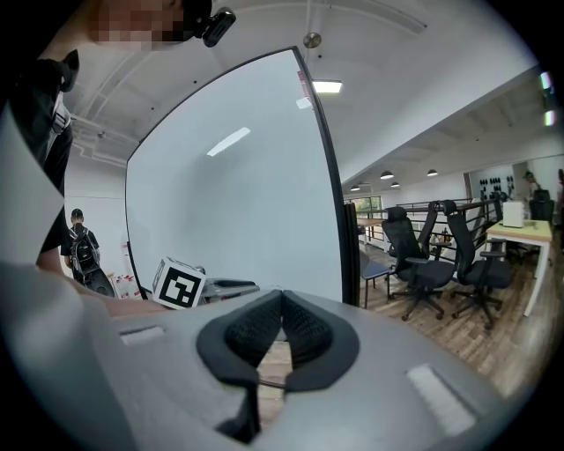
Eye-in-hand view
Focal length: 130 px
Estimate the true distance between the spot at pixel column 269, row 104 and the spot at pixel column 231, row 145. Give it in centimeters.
15.5 cm
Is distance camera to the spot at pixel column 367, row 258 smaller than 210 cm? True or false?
True
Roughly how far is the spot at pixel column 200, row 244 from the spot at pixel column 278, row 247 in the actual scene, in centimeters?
25.7 cm
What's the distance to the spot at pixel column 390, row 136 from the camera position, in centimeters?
202.4 cm
